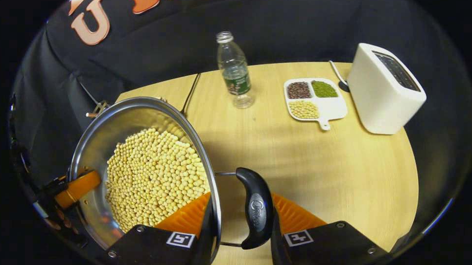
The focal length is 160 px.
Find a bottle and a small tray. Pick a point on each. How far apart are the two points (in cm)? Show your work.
Bottle: pixel (230, 56), depth ≈ 28.4 cm
Small tray: pixel (331, 105), depth ≈ 33.3 cm
Difference across the image ≈ 26.4 cm
Depth difference = 33.3 - 28.4 = 4.9 cm
Straight-line distance = sqrt(difference across the image^2 + depth difference^2) = sqrt(26.4^2 + 4.9^2) = 26.9 cm
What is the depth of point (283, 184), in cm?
27.2
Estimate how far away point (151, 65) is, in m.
0.596
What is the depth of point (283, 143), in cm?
32.7
